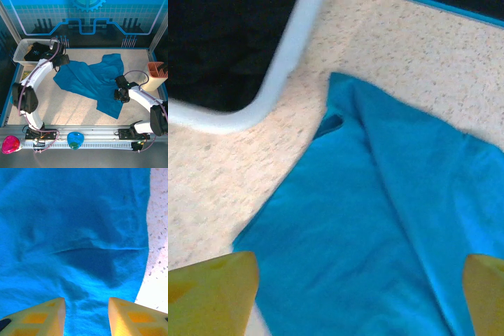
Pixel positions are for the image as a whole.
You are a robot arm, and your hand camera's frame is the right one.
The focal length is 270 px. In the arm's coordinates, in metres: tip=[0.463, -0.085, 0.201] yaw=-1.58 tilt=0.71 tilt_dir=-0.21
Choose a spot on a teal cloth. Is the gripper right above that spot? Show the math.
Teal cloth: pixel (397, 231)
Spot straight below the gripper: (329, 241)
Offset right in the picture ≈ 0.071 m
Offset up in the picture ≈ 0.011 m
Picture right, in the arm's axes = (cos(yaw), sin(yaw)) = (cos(-1.58), sin(-1.58)) = (-0.009, -1.000)
Picture up, in the arm's axes = (-sin(yaw), cos(yaw)) = (1.000, -0.009)
Move = offset right × picture right + offset up × picture up = 0.071 × (-0.009, -1.000) + 0.011 × (1.000, -0.009) = (0.010, -0.071) m
Goal = tip + move = (0.463, -0.085) + (0.010, -0.071) = (0.473, -0.156) m
Distance to move = √(0.010² + (-0.071)²) = 0.072 m
Lined up (within 0.02 m)? 0.072 ≥ 0.02, so no
